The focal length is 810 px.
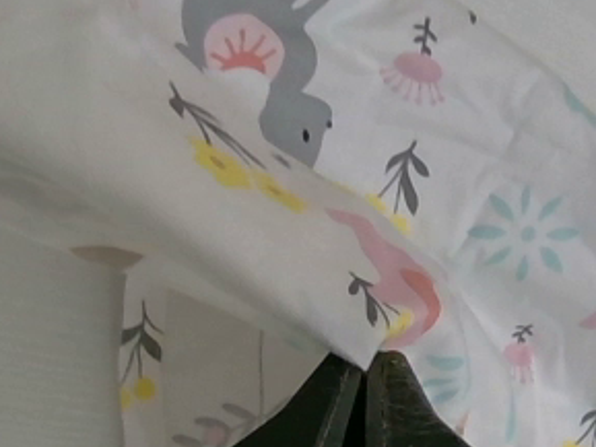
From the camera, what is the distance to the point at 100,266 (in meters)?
0.264

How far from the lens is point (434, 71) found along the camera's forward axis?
0.990 feet

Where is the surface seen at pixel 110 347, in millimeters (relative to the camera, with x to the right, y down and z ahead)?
(-59, 40, 265)

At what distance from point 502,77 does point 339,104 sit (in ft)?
0.228

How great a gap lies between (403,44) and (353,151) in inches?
1.75

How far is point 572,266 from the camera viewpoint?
313mm

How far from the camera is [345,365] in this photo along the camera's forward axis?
13.4 centimetres

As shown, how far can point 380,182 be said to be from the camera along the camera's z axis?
29.7cm

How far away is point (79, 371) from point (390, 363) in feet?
0.509

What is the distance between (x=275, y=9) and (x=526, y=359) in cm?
17.1

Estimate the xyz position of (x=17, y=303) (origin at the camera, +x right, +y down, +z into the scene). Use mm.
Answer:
(-84, 25, 254)

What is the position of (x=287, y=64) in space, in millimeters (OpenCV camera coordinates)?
(-3, -54, 281)

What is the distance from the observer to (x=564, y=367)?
0.329m

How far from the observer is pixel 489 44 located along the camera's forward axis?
1.021 ft

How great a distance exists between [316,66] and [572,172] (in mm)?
111

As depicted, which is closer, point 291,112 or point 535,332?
point 291,112

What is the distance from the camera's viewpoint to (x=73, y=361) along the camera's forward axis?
0.852ft

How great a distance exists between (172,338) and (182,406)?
0.075ft

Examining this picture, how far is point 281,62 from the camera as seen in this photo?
0.280 metres
